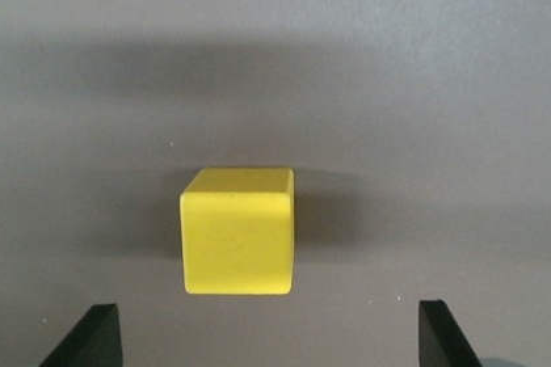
Prompt: From where the fingers are now, what move reaches the block? Give all three directions.
Response: Left 1.9 centimeters, up 0.3 centimeters and forward 7.5 centimeters

